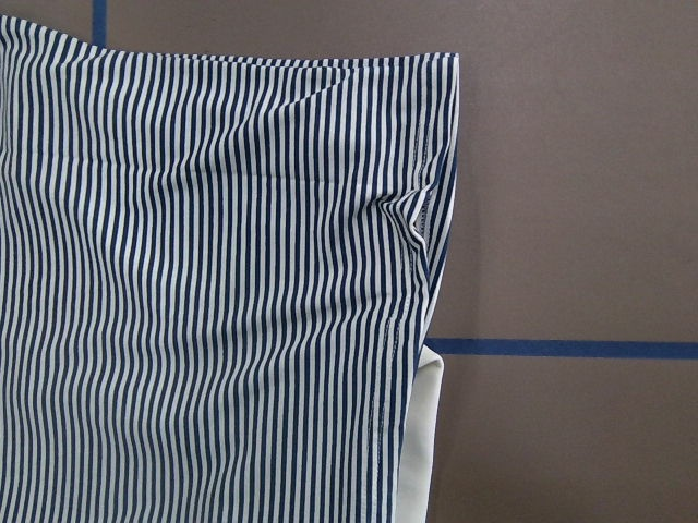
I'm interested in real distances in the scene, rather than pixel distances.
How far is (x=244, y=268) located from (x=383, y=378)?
0.351 ft

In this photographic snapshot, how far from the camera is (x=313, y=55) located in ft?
1.03

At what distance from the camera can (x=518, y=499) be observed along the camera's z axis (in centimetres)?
29.8

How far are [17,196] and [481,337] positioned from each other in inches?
12.21

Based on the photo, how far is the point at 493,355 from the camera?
0.988 ft

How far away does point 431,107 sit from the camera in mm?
301

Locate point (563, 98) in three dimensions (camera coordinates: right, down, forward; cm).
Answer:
(12.7, -9.6, 30.1)

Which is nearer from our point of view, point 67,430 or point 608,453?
point 608,453

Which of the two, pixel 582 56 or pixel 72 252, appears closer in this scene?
pixel 582 56

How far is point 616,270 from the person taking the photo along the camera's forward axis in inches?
11.63

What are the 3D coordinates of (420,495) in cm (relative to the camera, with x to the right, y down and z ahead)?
(4.1, 13.8, 29.6)

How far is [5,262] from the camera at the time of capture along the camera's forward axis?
32.8 centimetres

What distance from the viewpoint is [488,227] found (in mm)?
304

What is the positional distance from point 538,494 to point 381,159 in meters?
0.22

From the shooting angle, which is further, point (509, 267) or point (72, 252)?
point (72, 252)

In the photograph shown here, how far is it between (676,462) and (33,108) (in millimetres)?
452

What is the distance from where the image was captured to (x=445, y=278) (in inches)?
12.03

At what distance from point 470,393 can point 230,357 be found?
14.6 cm

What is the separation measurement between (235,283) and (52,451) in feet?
0.53

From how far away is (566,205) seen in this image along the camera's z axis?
0.982ft

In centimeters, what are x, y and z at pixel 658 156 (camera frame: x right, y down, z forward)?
(18.0, -6.1, 29.5)
